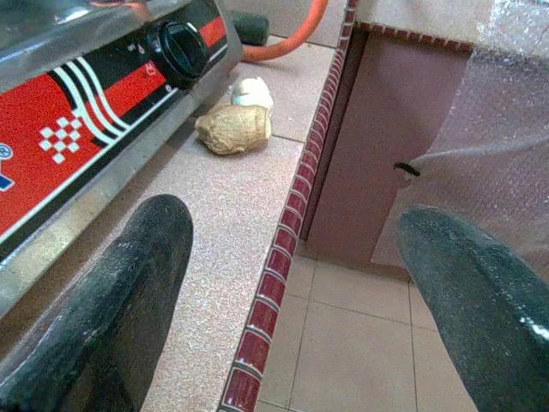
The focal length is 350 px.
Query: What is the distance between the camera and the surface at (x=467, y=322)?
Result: Relative to the camera, the surface at (x=467, y=322) sits at a depth of 2.8 in.
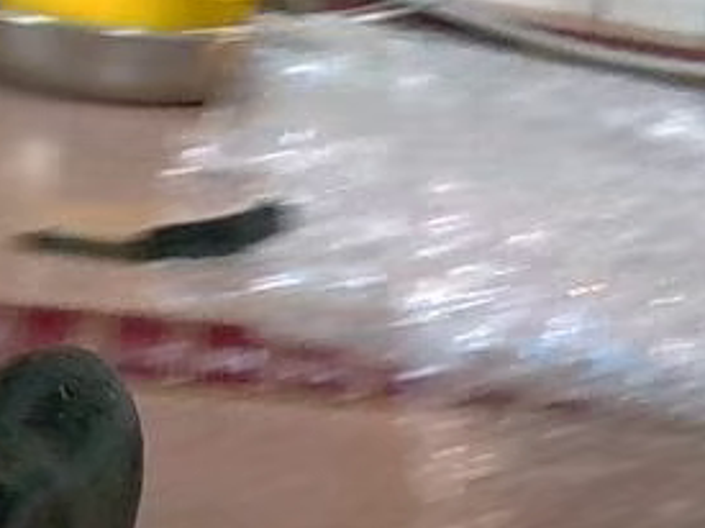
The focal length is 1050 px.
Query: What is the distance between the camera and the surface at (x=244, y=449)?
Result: Relative to the camera, the surface at (x=244, y=449) sits at a depth of 9.3 in.
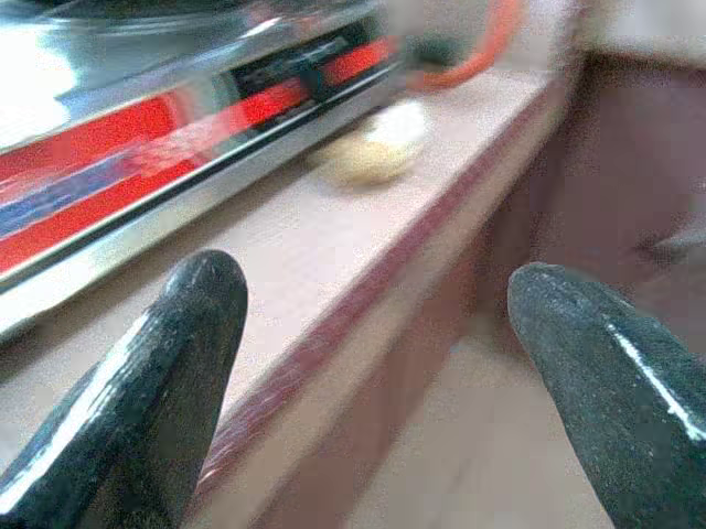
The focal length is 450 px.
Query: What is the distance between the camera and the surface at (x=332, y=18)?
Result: Relative to the camera, the surface at (x=332, y=18) sits at a depth of 14.8 in.
